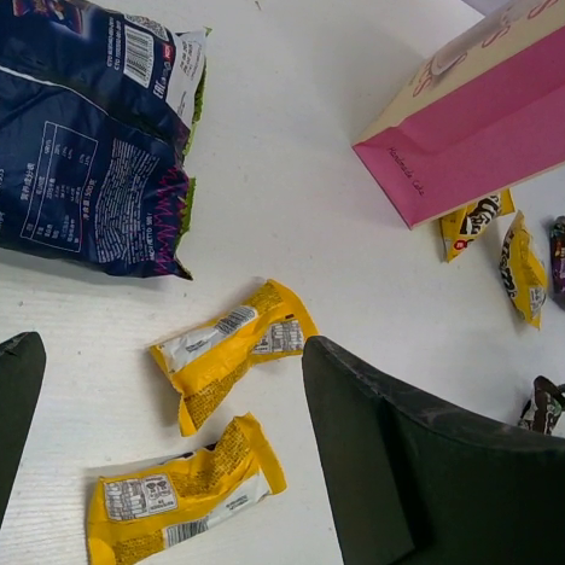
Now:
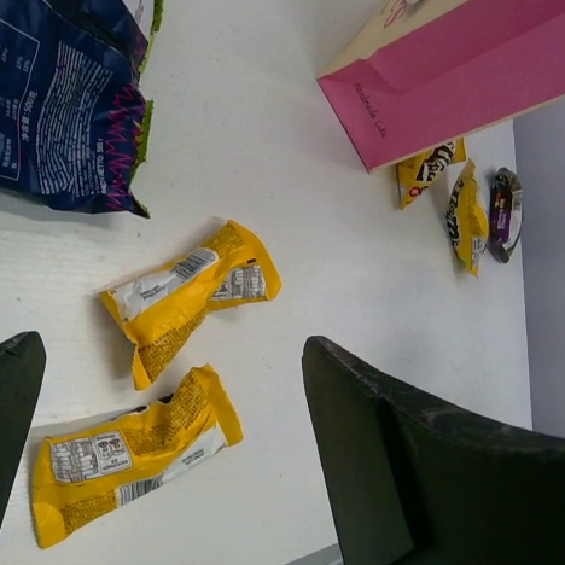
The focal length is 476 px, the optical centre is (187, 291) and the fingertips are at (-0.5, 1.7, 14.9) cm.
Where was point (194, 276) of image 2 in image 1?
[234, 331]
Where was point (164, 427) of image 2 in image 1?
[209, 473]
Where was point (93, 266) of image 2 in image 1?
[144, 323]
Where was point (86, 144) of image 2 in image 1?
[137, 218]
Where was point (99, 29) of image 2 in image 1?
[147, 125]
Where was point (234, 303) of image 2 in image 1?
[275, 356]
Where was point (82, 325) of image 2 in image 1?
[134, 376]
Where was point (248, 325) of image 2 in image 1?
[289, 377]
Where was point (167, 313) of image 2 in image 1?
[210, 365]
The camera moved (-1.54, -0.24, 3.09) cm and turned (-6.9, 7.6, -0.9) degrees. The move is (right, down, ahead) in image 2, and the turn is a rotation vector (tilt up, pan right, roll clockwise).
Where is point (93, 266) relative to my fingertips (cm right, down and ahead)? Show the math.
In image 1: (144, 323)
Lens distortion: small
Without the rotation = (144, 323) rotated by (6.9, -7.6, 0.9) degrees = (79, 264)
Parallax in x = 79 − 93 = -14 px
Pixels from centre = 79 − 187 = -108 px
Depth = (focal length × move right − pixels from centre × move ahead) ÷ parallax = (476 × (-1.54) − (-108) × 3.09) ÷ (-14) = (-733.04 − (-333.72)) ÷ (-14) = -399.32 ÷ (-14) = 28.5 cm
Right of the camera = (x − centre x) × depth ÷ focal length = (93 − 187) × 28.5 ÷ 476 = -5.6 cm
Down from the camera = (y − centre y) × depth ÷ focal length = (266 − 291) × 28.5 ÷ 476 = -1.5 cm
From the fingertips = (right, down, depth) − fingertips = (-5.6, -1.5, 28.5) − (-0.5, 1.7, 14.9) = (-5.1, -3.2, 13.6) cm
Would the fingertips close on that exact spot? no
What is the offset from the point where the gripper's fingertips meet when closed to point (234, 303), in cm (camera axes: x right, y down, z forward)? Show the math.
In image 1: (275, 356)
Lens distortion: small
Without the rotation = (275, 356) rotated by (6.9, -7.6, 0.9) degrees = (210, 299)
Parallax in x = 210 − 234 = -24 px
Pixels from centre = 210 − 187 = 23 px
Depth = (focal length × move right − pixels from centre × move ahead) ÷ parallax = (476 × (-1.54) − 23 × 3.09) ÷ (-24) = (-733.04 − 71.07) ÷ (-24) = -804.11 ÷ (-24) = 33.5 cm
Right of the camera = (x − centre x) × depth ÷ focal length = (234 − 187) × 33.5 ÷ 476 = 3.3 cm
Down from the camera = (y − centre y) × depth ÷ focal length = (303 − 291) × 33.5 ÷ 476 = 0.8 cm
From the fingertips = (right, down, depth) − fingertips = (3.3, 0.8, 33.5) − (-0.5, 1.7, 14.9) = (3.8, -0.9, 18.6) cm
Would the fingertips close on that exact spot? no
